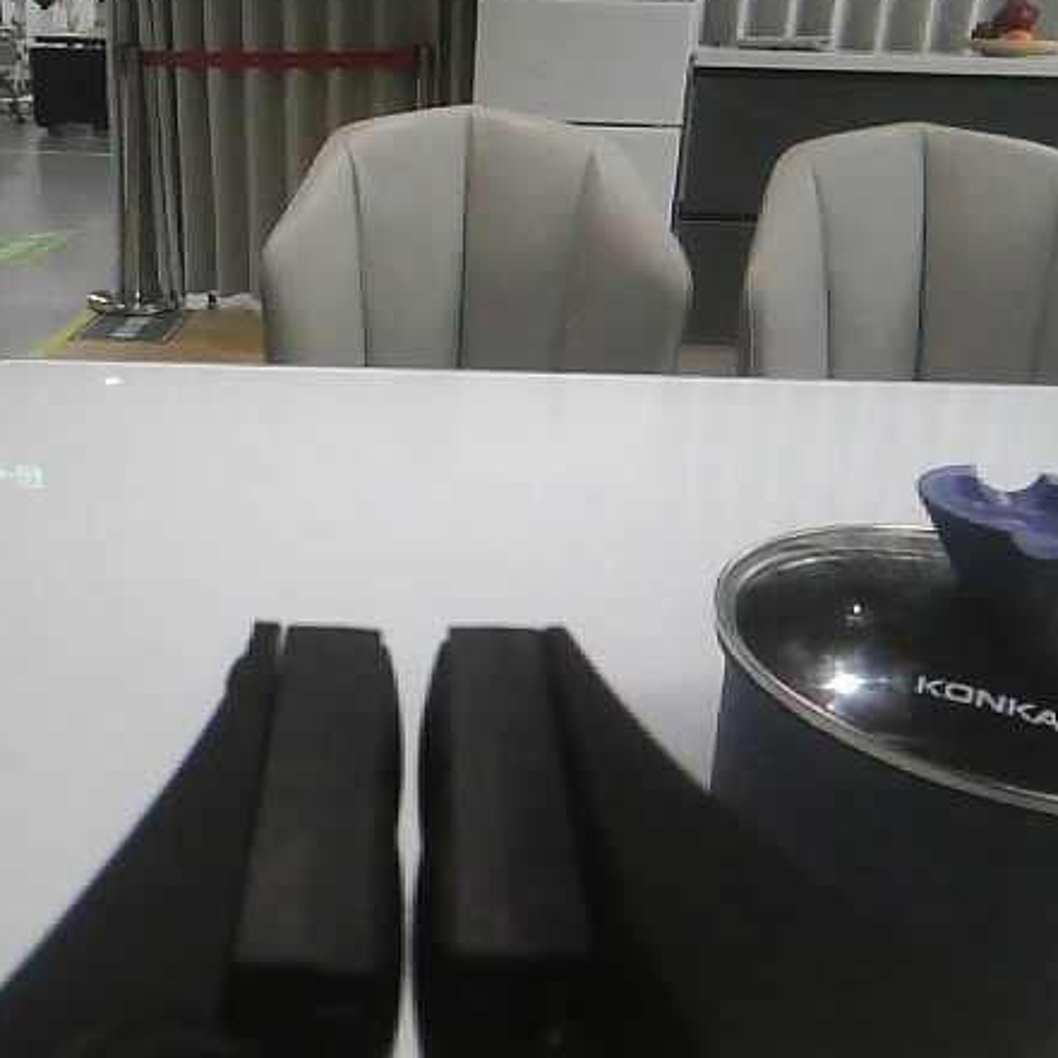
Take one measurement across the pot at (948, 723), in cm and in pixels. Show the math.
Actual size ≈ 13.6 cm
Opposite edges: (946, 469), (946, 946)
Size in pixels = 946 − 469 = 477 px
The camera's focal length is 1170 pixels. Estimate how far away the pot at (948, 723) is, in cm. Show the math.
Distance from the camera = focal length × actual size / size in pixels = 1170 × 13.6 / 477 = 33.4 cm
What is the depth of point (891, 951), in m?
0.070
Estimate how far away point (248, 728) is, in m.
0.096
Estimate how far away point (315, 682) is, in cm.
10.3
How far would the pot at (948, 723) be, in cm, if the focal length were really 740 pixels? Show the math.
Distance from the camera = focal length × actual size / size in pixels = 740 × 13.6 / 477 = 21.1 cm
